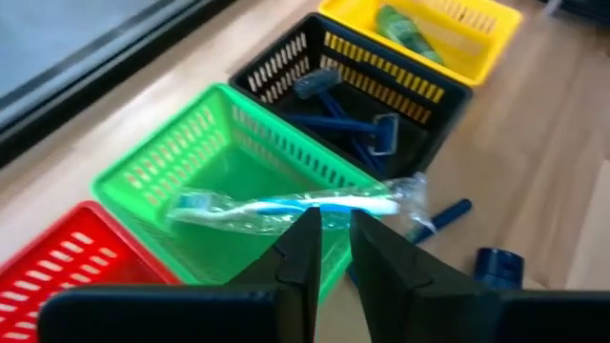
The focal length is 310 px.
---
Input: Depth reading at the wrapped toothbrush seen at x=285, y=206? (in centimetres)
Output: 18.9 centimetres.
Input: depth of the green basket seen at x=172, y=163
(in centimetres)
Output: Somewhere near 22.3 centimetres.
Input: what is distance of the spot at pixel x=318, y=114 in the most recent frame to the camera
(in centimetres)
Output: Roughly 27.9 centimetres.
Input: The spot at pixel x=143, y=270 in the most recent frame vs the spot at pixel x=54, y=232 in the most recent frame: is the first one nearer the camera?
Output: no
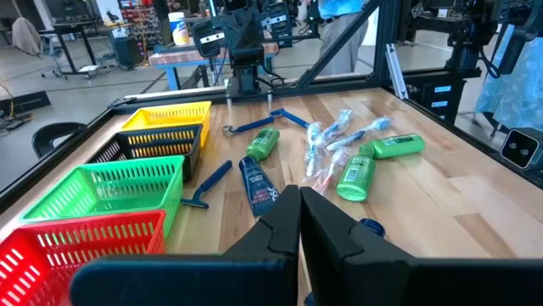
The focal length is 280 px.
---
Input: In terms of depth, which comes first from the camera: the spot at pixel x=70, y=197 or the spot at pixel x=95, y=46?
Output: The spot at pixel x=70, y=197 is closer to the camera.
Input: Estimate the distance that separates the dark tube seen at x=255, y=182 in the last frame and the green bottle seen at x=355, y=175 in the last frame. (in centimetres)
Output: approx 13.4 centimetres
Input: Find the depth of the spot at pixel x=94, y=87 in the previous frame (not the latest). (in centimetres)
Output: Approximately 28.3 centimetres.
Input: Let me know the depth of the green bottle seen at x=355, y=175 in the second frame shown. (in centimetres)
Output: That's 35.9 centimetres.
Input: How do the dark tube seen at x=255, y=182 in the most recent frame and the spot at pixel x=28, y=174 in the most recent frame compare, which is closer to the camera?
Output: Looks like the dark tube seen at x=255, y=182 in the most recent frame.
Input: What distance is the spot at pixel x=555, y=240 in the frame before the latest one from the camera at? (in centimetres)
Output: Roughly 23.3 centimetres from the viewpoint.
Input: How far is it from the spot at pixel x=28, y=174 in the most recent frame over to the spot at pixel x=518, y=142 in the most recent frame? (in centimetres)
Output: Somewhere around 75.0 centimetres.
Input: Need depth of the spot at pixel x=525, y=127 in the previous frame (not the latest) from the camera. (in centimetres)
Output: It's 28.5 centimetres away.
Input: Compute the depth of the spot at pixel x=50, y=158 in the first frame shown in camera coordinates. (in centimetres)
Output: Estimated at 25.8 centimetres.
